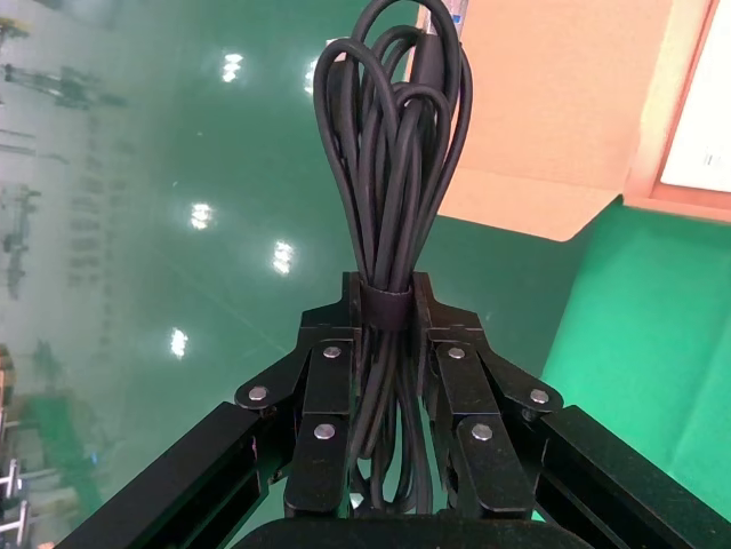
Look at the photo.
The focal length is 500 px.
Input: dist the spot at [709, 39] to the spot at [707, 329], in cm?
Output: 20.4 cm
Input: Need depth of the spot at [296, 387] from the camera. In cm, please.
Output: 11.3 cm
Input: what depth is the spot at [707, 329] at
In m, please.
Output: 0.349 m
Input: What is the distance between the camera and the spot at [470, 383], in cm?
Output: 10.9 cm
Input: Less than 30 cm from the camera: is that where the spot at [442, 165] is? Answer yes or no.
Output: yes
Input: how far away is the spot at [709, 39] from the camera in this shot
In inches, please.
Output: 13.9 in
